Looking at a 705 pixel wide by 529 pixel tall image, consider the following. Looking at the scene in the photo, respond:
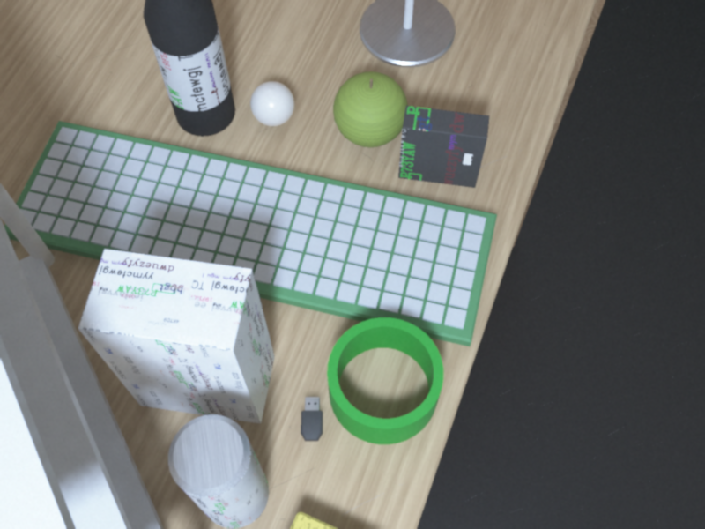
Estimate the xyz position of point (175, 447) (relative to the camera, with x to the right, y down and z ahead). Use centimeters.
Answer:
(-11.4, 11.8, 51.6)

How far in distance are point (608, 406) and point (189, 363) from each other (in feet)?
3.136

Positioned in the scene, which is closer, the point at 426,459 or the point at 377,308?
the point at 426,459

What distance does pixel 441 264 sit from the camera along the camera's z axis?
0.710 meters

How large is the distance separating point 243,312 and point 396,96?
30.3cm

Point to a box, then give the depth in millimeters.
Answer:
(181, 333), 514 millimeters

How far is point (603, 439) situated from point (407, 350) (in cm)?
74.6

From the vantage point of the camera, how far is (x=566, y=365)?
1354mm

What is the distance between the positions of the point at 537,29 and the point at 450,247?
29.1 cm

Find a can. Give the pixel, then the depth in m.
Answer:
(219, 471), 0.509 m

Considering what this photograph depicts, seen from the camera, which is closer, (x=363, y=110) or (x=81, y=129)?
(x=363, y=110)

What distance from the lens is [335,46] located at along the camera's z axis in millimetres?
843

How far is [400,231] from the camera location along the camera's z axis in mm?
722

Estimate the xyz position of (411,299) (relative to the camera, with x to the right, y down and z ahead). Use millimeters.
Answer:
(51, 30, 692)

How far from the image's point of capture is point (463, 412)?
51.91 inches

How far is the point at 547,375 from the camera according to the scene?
1.347 m

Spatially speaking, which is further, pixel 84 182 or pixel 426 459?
pixel 84 182

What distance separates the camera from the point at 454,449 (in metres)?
1.291

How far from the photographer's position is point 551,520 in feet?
4.068
